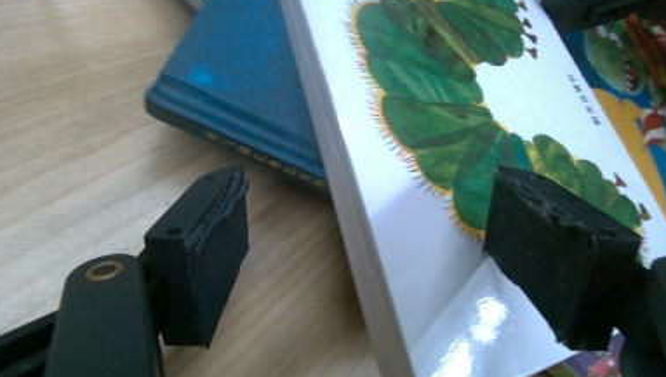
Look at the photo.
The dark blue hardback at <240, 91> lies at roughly 112 mm from the camera.
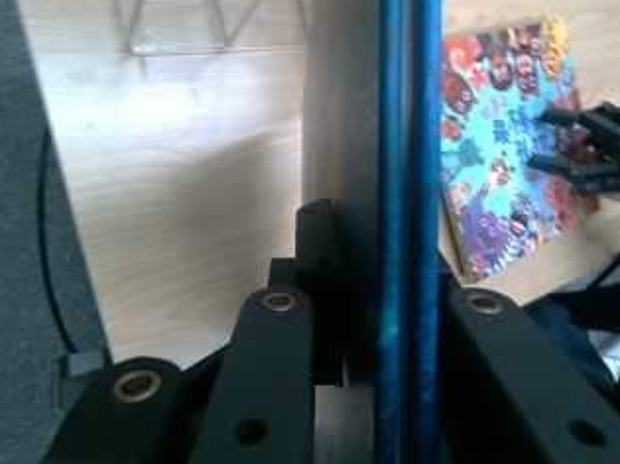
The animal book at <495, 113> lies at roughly 479 mm from the camera.
